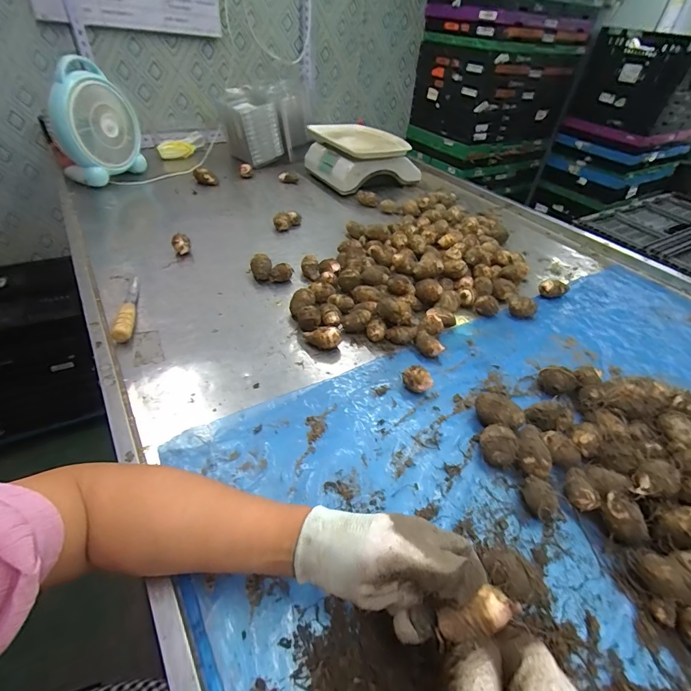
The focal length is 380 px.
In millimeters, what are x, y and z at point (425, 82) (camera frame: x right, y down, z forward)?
(346, -1130, 1619)

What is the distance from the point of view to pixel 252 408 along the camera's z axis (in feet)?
1.60

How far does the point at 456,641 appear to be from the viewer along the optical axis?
246 millimetres

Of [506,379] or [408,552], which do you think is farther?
[506,379]

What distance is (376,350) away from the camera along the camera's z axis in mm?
602

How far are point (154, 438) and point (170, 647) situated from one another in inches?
8.68

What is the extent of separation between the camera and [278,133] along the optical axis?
1.11 metres

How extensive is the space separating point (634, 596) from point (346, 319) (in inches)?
18.42

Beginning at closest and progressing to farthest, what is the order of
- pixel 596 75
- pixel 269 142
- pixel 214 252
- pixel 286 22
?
pixel 214 252 → pixel 269 142 → pixel 286 22 → pixel 596 75

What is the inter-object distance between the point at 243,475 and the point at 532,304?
563mm

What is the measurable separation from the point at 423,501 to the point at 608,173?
2032 millimetres

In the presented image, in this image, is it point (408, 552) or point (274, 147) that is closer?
point (408, 552)

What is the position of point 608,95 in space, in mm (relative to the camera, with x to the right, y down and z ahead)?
(1132, -1079, 1623)

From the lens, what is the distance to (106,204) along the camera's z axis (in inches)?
37.12

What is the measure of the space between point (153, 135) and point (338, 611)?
56.97 inches

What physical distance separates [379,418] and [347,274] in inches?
11.92

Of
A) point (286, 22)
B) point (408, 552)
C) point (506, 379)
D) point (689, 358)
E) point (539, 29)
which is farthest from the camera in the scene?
point (539, 29)

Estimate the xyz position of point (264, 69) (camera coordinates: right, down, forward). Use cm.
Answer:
(-28.5, -96.8, 132.2)

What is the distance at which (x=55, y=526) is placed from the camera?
0.866 feet

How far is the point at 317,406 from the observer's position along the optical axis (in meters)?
0.50

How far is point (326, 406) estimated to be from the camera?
1.655 feet

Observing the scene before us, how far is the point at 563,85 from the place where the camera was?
163.9 cm

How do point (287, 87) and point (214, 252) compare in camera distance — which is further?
point (287, 87)
